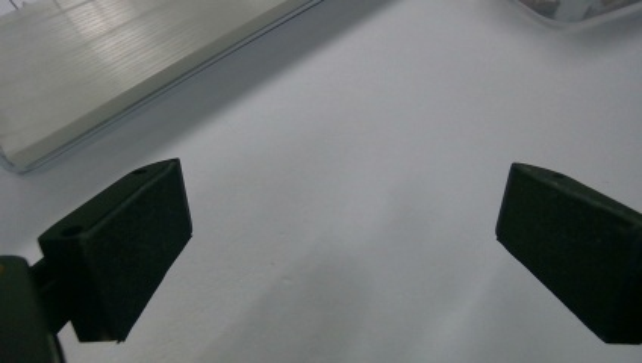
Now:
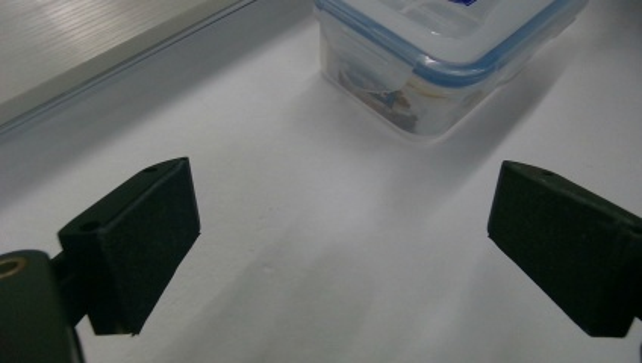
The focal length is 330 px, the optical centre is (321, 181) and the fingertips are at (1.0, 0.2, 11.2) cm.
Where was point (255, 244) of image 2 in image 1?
[275, 257]
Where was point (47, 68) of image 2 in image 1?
[93, 98]
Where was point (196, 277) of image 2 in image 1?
[222, 288]
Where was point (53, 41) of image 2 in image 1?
[98, 74]
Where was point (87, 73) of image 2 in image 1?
[128, 100]
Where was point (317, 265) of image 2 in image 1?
[333, 275]
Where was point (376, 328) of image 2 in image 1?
[387, 338]
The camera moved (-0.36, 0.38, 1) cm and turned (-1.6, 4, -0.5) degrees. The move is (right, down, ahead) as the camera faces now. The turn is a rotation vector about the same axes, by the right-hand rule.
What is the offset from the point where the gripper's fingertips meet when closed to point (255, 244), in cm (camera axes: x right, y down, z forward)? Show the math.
In image 1: (275, 257)
Lens distortion: small
Without the rotation = (275, 257) rotated by (1.6, -4, 0.5) degrees = (251, 248)
Shift in x = 251 - 255 = -4 px, too small to triangulate
Depth ≈ 13.6 cm
Right of the camera = (x - centre x) · depth / focal length = (255 - 321) · 13.6 / 330 = -2.7 cm
Down from the camera = (y - centre y) · depth / focal length = (244 - 181) · 13.6 / 330 = 2.6 cm
Offset = (right, down, depth) - fingertips = (-2.7, 2.6, 13.6) - (1.0, 0.2, 11.2) = (-3.7, 2.4, 2.4) cm
Between the fingers? no
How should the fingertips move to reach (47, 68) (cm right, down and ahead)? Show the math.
In image 1: (93, 98)
Lens distortion: small
Without the rotation = (93, 98) rotated by (1.6, -4, 0.5) degrees = (56, 81)
Shift in y = 81 - 68 = 13 px
Pixels from centre = 81 - 181 = -100 px
Depth = (focal length · move down - pixels from centre · move ahead) / shift = (330 · 0.38 - (-100) · 1) / 13 = (125.4 - (-100)) / 13 = 225.4 / 13 = 17.3 cm
Right of the camera ≈ -14.5 cm
Down from the camera ≈ -6.0 cm
Offset = (right, down, depth) - fingertips = (-14.5, -6.0, 17.3) - (1.0, 0.2, 11.2) = (-15.5, -6.2, 6.1) cm
Between the fingers? no
